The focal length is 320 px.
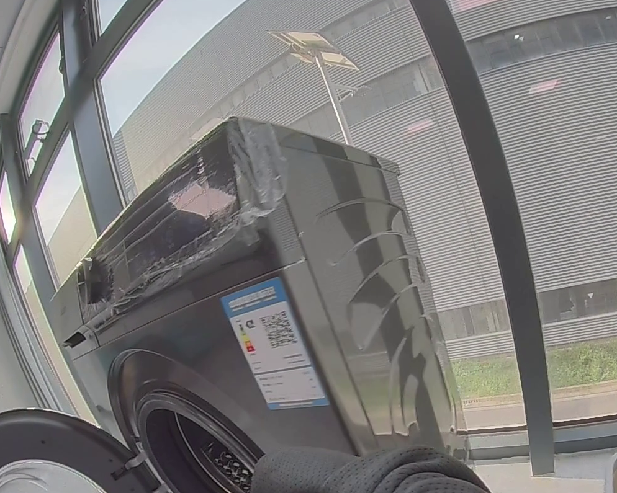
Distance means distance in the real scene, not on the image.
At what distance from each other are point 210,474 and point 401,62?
1.053 meters

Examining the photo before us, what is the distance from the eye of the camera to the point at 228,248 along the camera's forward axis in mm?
254

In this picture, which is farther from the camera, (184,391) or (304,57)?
(304,57)

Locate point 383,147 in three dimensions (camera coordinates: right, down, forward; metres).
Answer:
(0.189, -0.265, 0.847)

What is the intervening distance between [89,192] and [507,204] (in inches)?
65.62

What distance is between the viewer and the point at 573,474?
1.653 feet

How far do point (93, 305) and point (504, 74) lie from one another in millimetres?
920

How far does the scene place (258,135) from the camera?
26.5 cm

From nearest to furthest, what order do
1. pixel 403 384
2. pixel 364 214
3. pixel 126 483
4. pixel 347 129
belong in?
pixel 403 384, pixel 364 214, pixel 126 483, pixel 347 129

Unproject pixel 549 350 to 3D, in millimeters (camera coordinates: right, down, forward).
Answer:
(633, 246, 670)

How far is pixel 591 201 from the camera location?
59.5 centimetres

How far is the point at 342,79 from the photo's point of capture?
89.0 cm

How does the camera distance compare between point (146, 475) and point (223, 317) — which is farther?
point (146, 475)

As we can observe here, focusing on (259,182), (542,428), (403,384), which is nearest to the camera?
(259,182)

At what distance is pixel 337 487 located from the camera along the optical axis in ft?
0.242

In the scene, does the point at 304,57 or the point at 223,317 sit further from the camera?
the point at 304,57

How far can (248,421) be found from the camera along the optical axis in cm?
29.6

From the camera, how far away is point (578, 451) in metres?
0.557

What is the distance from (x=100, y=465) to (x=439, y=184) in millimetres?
946

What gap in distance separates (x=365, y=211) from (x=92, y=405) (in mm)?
643

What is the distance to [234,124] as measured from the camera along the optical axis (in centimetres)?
25.4

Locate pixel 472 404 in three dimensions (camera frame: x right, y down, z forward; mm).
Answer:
(479, 451, 787)

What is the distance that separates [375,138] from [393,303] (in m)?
0.599
